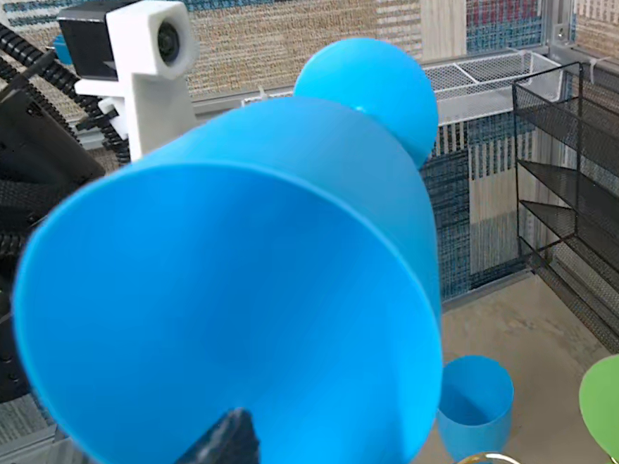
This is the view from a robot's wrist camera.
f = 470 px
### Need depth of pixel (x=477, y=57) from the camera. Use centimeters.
The depth is 67.7 cm.

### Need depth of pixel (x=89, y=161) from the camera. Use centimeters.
The depth is 31.4 cm.

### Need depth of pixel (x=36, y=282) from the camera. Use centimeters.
The depth is 11.2 cm.

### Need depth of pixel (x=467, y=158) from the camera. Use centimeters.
The depth is 76.5 cm.

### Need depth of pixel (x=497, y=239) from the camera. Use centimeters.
The depth is 86.2 cm.

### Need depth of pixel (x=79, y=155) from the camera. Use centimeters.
The depth is 30.9 cm.

